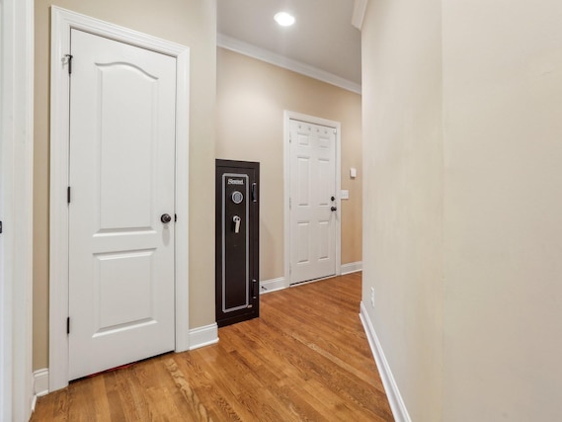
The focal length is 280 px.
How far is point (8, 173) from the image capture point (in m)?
1.19

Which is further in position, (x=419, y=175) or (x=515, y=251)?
(x=419, y=175)

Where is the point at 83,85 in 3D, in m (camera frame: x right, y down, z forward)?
(-1.16, -0.74, 1.59)

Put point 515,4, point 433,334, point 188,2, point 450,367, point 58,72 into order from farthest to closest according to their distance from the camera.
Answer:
point 188,2, point 58,72, point 433,334, point 450,367, point 515,4

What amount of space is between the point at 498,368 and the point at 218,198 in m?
2.03

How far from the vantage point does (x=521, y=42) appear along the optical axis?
0.57 meters

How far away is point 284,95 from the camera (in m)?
3.34

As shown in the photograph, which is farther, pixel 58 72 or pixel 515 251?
pixel 58 72

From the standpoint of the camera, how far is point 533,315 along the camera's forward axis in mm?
548

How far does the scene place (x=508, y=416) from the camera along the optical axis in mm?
607

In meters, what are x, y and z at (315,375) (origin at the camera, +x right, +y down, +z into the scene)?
(0.21, 0.98, 1.66)

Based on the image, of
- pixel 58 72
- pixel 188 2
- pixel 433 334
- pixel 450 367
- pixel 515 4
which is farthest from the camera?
pixel 188 2

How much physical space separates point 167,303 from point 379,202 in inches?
62.6

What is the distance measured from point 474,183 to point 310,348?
1.67 meters

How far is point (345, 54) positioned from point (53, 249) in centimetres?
334

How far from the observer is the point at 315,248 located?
3665 mm

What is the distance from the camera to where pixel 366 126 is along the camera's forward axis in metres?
2.32

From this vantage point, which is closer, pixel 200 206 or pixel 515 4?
pixel 515 4

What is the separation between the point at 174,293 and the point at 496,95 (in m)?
1.94

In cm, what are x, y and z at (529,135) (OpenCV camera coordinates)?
(48, -15, 55)

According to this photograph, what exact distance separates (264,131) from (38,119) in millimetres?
2082

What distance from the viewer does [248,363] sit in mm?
1786

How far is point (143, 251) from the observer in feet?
5.86
